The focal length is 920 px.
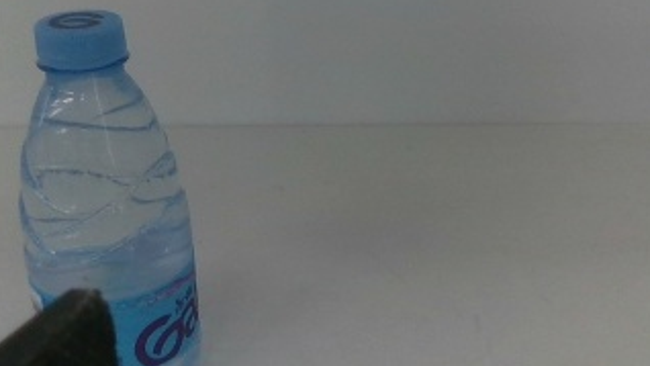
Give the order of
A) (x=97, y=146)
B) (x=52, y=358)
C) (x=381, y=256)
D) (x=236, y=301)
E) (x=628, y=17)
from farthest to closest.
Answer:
(x=628, y=17)
(x=381, y=256)
(x=236, y=301)
(x=97, y=146)
(x=52, y=358)

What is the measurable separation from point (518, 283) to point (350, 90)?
0.214 metres

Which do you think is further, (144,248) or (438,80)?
(438,80)

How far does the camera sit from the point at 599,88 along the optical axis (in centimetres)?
63.1

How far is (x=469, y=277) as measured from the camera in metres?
0.480

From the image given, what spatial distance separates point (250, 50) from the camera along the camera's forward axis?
0.622 m

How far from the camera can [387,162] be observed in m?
0.602

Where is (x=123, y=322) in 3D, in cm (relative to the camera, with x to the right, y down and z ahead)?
(-7.8, 5.3, 36.4)

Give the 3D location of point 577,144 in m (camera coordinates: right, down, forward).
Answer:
(0.170, -0.026, 0.620)

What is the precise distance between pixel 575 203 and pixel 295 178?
0.562 feet

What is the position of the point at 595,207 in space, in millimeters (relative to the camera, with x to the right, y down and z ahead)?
(159, 14, 544)

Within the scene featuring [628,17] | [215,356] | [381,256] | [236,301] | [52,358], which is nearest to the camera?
[52,358]

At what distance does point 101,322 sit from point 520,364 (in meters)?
0.330

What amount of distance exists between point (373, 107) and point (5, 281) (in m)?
0.273

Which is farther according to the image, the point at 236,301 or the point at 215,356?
the point at 236,301

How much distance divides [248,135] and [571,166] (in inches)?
8.59

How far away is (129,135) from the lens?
347mm

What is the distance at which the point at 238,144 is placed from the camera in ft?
2.058

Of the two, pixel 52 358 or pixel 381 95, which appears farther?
pixel 381 95

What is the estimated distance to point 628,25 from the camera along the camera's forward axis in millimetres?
609

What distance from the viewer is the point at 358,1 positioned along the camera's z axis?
1.980ft

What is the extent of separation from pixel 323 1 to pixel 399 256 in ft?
0.643

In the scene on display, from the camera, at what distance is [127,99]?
346mm
